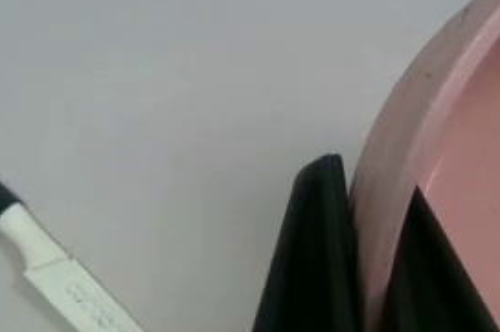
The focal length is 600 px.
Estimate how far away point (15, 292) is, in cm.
34.3
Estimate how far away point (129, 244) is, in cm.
37.7
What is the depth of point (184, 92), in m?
0.455
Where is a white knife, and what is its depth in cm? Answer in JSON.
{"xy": [59, 277], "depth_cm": 34.4}
